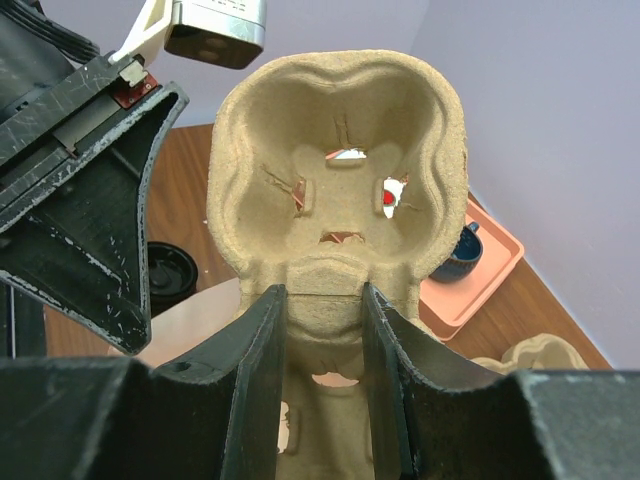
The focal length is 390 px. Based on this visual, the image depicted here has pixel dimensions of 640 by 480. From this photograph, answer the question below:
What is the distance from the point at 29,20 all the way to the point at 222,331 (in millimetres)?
160

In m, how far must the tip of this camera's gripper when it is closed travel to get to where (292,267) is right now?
0.02

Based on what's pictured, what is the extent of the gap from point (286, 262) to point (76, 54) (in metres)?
0.13

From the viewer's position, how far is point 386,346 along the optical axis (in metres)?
0.10

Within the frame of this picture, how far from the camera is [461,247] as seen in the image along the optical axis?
1.898 ft

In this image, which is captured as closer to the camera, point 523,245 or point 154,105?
point 154,105

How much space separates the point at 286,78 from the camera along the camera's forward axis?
169mm

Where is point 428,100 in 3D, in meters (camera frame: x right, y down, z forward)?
(0.040, -0.059, 0.158)

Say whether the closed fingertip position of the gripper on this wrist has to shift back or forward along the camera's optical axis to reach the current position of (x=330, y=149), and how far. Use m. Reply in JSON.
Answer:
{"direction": "forward", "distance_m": 0.044}

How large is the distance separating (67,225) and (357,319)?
0.410 feet

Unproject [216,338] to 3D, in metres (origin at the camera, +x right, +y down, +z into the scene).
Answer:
(-0.027, 0.023, 0.096)

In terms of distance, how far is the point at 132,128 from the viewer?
0.16 m

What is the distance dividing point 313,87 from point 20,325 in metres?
0.48

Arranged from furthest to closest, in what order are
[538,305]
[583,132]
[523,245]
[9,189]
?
1. [523,245]
2. [538,305]
3. [583,132]
4. [9,189]

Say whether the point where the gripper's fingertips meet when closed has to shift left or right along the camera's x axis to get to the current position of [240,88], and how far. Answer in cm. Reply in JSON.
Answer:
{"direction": "left", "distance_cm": 3.6}

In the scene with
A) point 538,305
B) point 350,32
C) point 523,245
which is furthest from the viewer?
point 350,32

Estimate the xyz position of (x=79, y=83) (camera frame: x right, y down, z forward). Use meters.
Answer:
(-0.095, -0.062, 0.149)

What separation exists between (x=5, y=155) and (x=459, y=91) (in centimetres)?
74.1

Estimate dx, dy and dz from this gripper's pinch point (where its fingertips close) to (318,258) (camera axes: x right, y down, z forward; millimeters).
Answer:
(-2, -13, 1)

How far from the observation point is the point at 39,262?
0.522 feet

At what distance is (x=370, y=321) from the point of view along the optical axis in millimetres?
124

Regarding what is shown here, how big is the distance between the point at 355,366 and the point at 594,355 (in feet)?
1.95

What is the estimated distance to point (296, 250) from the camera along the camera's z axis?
0.601ft

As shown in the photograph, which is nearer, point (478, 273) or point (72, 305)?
point (72, 305)

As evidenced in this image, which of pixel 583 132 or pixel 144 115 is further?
pixel 583 132

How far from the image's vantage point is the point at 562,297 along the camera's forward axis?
632 millimetres

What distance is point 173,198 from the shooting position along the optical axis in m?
0.61
